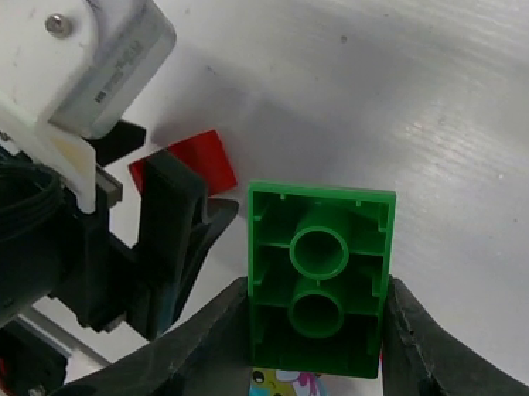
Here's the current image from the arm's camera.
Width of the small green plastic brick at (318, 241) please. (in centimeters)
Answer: ~3.1 cm
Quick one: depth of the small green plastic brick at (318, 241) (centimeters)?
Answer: ~12.7 cm
